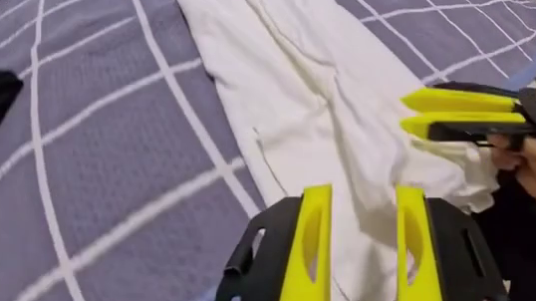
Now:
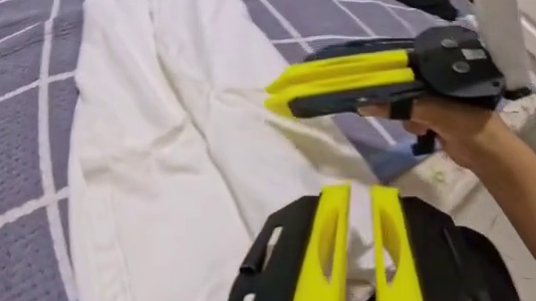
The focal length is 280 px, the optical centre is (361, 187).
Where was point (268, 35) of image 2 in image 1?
[355, 15]
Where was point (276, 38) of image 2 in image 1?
[361, 17]
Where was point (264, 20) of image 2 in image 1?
[345, 0]
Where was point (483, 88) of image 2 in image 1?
moved
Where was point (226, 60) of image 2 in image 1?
[332, 42]
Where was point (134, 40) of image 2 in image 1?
[250, 29]
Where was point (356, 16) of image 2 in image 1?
out of view
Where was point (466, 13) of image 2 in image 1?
out of view
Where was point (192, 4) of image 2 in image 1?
out of view
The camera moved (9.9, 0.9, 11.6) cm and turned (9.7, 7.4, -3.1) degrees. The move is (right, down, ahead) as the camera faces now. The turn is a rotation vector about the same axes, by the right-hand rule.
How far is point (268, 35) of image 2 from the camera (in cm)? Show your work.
In image 1: (355, 15)
Lens distortion: too large to triangulate
Estimated depth ≈ 44.5 cm
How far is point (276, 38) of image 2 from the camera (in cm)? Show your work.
In image 1: (361, 17)
Lens distortion: too large to triangulate
Estimated depth ≈ 45.0 cm
